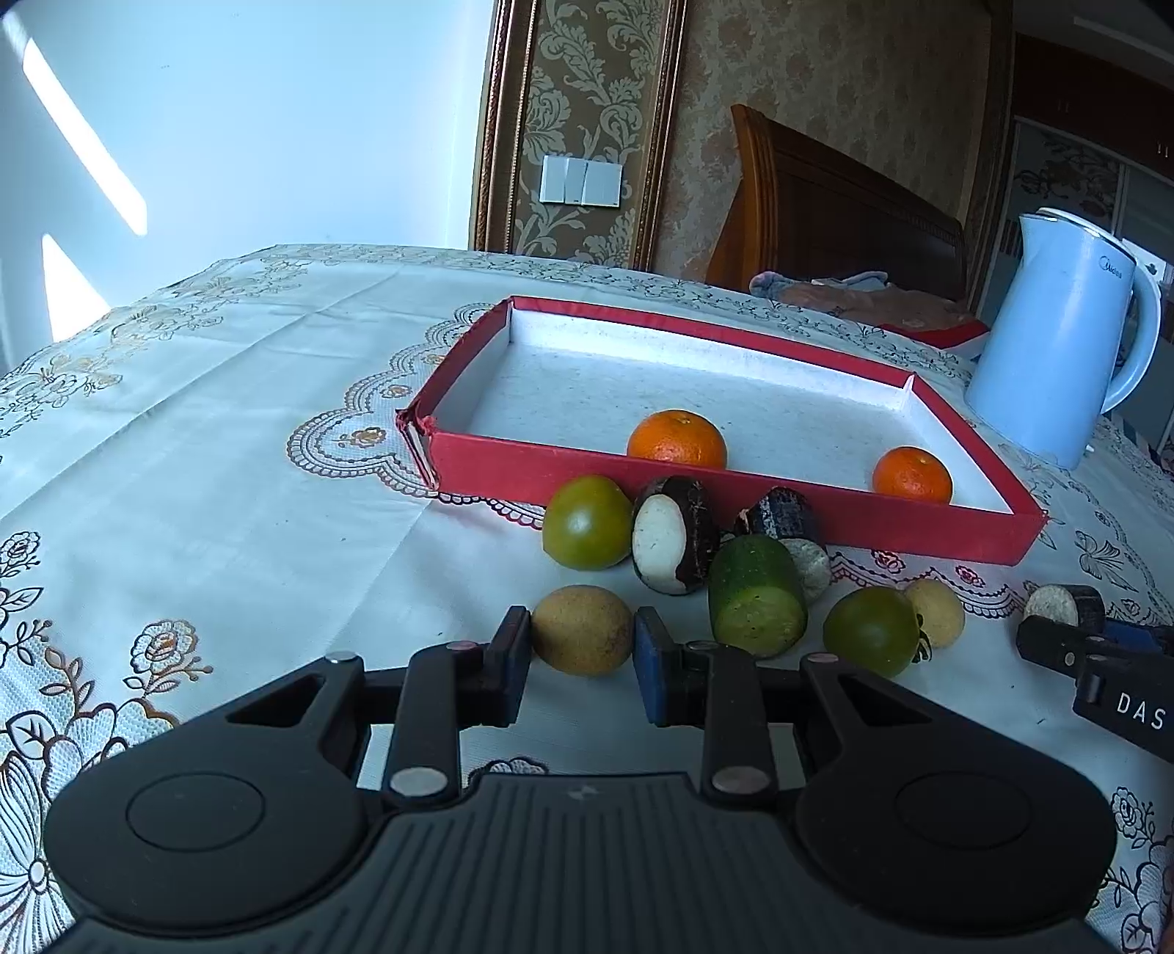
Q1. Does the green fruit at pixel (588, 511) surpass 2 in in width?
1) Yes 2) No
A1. 2

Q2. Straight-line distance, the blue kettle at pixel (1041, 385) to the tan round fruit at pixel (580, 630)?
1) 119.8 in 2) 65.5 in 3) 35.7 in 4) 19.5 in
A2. 4

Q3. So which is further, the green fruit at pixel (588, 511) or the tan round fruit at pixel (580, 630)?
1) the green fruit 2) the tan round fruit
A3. 1

